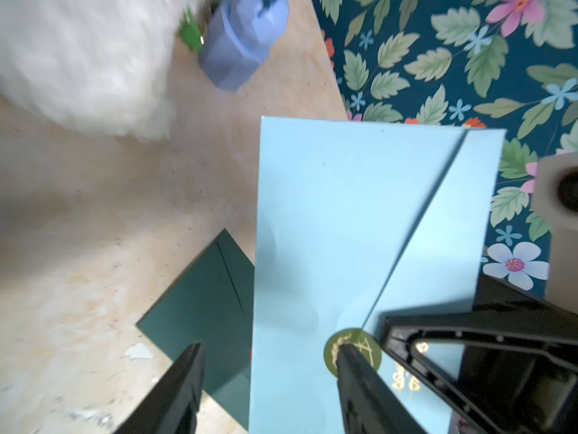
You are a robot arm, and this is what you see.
If you crop this photo from the bottom edge upward, is the light blue envelope near (364, 247) the last of the two to be cut away, compared with the round green seal?
yes
A tight bounding box around the round green seal must grow to also include the dark green envelope near (203, 311). Which side edge has to be pushed outward, the right or left one?
left
Split the photo with one vertical cut so the dark green envelope near (203, 311) and the round green seal land in different parts: is the dark green envelope near (203, 311) in the left or right part?
left
